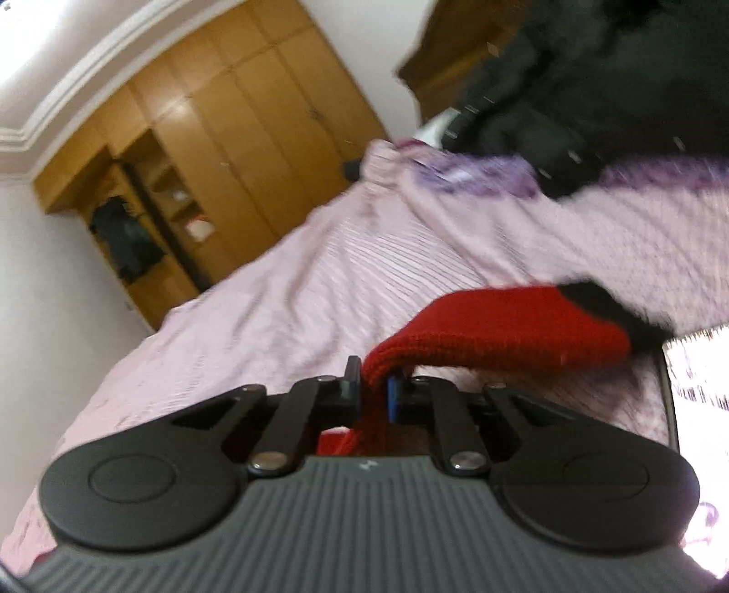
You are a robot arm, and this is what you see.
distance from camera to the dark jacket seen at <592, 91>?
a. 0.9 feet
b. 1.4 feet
a. 0.9 feet
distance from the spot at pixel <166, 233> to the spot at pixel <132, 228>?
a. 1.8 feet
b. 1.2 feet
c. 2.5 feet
b. 1.2 feet
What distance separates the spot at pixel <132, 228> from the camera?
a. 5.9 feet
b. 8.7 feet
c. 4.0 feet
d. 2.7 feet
b. 8.7 feet
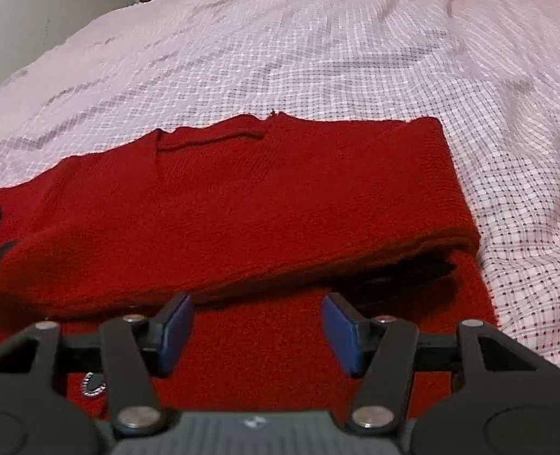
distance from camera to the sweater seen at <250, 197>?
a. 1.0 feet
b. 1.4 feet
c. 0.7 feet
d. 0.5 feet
a. 1.0 feet
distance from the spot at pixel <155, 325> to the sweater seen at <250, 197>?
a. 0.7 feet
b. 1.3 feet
a. 0.7 feet
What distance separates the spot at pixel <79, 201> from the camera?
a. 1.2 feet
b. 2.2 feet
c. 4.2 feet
a. 1.2 feet
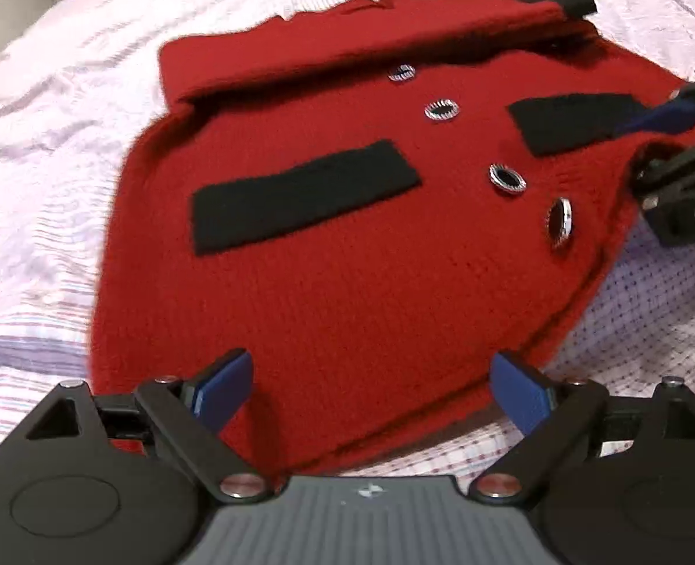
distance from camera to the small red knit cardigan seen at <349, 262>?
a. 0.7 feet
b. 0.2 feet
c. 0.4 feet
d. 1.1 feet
a. 0.7 feet
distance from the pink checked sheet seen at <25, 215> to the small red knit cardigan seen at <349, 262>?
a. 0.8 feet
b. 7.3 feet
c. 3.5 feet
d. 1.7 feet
a. 0.8 feet
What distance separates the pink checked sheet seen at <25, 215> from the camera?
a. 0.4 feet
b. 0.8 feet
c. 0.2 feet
b. 0.8 feet
